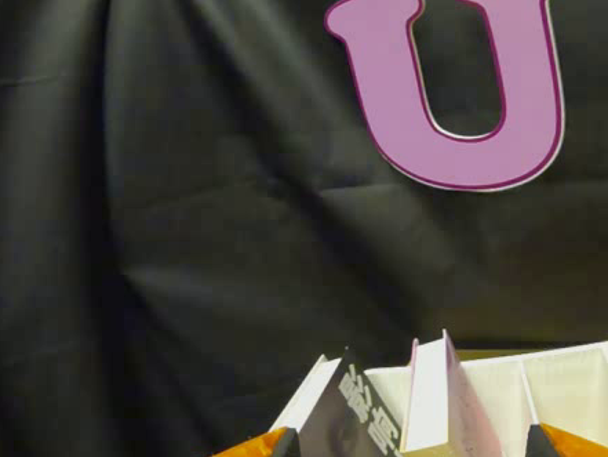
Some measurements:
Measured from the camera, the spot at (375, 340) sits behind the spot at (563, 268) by 0.245 meters.
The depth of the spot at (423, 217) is 0.582 meters.
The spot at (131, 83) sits 0.520 meters from the camera.
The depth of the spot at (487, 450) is 0.291 meters.
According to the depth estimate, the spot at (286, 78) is 0.559 meters from the camera.
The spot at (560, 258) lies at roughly 0.512 meters from the camera.
